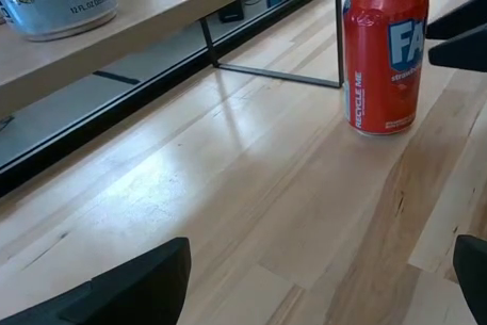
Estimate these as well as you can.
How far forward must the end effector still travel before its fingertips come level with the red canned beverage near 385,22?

7.4 in.

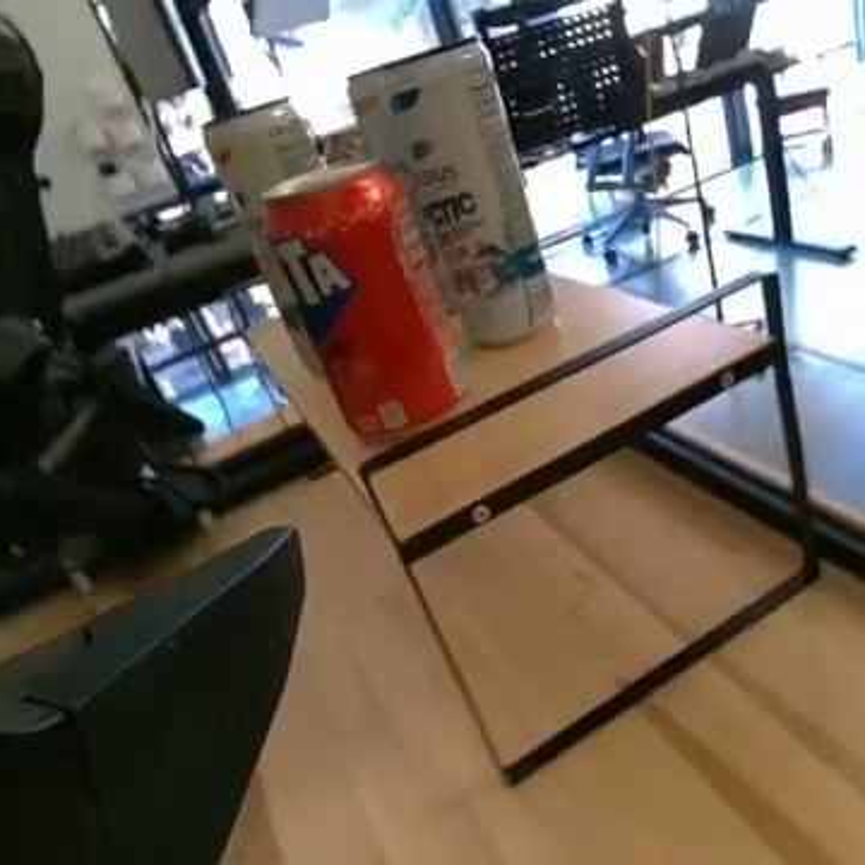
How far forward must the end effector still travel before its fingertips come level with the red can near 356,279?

9.5 in.

